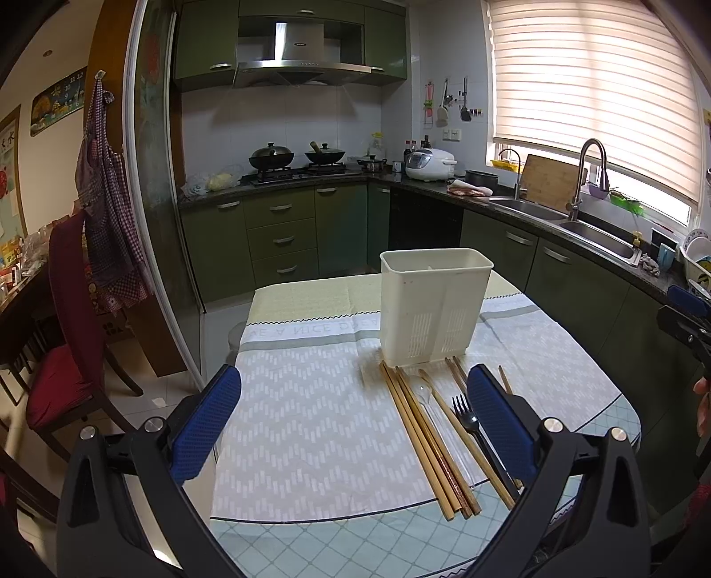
[request] Give me the range from the camera to pixel column 365, row 344. Round it.
[reply] 0.4 m
[request] depth of pixel column 301, row 90
(A) 1.8 m
(B) 2.8 m
[reply] (A)
[request] Relative to pixel column 508, row 166, how far back does pixel column 320, row 236 sit?
(A) 1.4 m
(B) 0.5 m
(C) 0.9 m
(D) 2.3 m
[reply] (B)
[request] In this picture, how far from the camera is pixel column 207, row 342?
(A) 0.5 m
(B) 1.1 m
(C) 1.5 m
(D) 0.8 m
[reply] (C)
[request] whats closer to the camera pixel column 200, row 447 or pixel column 247, row 305
(A) pixel column 200, row 447
(B) pixel column 247, row 305
[reply] (A)
[request] Checking: how far is pixel column 365, row 344 from pixel column 247, row 305?
(A) 0.9 m
(B) 1.6 m
(C) 4.6 m
(D) 2.7 m
[reply] (B)
[request] How far is pixel column 207, row 342 from pixel column 320, row 236?
(A) 3.0 m
(B) 1.0 m
(C) 1.8 m
[reply] (B)
[request] Now find how far pixel column 200, row 447 is from pixel column 301, row 90.
(A) 5.3 m
(B) 2.4 m
[reply] (B)
